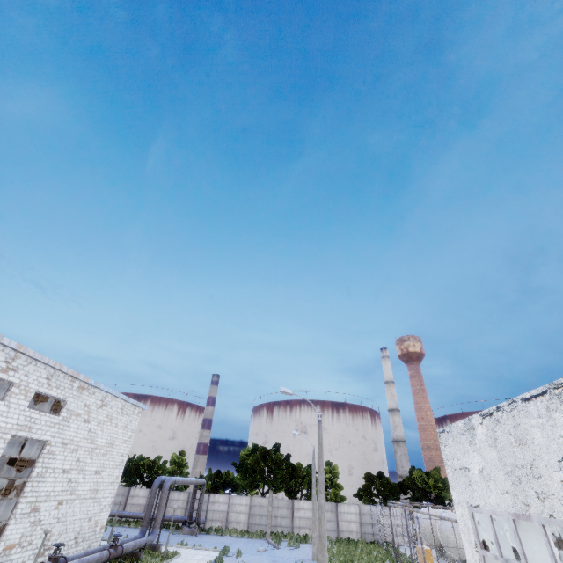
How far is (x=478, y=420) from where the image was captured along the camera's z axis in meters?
10.1

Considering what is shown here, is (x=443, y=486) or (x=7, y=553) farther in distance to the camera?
(x=443, y=486)

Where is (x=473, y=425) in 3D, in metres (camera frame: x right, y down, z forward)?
(7.15, 5.35, 10.47)

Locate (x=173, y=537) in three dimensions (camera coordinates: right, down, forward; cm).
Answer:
(-1171, 2787, 3059)

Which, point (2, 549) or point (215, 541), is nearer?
point (2, 549)

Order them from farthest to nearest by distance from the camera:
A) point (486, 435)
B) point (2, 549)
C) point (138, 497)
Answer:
point (138, 497) > point (2, 549) > point (486, 435)

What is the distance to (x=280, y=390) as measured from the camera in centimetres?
1705

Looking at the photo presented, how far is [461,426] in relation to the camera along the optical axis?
1130 cm

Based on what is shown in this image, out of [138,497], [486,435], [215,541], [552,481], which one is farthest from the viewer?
[138,497]

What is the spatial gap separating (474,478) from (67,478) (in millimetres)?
25692

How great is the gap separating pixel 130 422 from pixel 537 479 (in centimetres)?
3079

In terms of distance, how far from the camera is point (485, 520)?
11.4 m

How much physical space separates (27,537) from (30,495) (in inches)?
96.2

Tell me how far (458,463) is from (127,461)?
52.4 m

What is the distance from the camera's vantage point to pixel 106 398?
2427 cm

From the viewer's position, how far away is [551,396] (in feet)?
23.5

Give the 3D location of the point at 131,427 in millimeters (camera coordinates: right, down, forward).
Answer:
(-14811, 14376, 27797)

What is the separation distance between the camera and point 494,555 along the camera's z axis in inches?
367

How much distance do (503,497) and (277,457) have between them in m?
39.0

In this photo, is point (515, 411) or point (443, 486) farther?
point (443, 486)

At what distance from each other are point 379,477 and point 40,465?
41949 millimetres

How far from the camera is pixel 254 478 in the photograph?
4028 centimetres

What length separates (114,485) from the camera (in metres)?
25.4
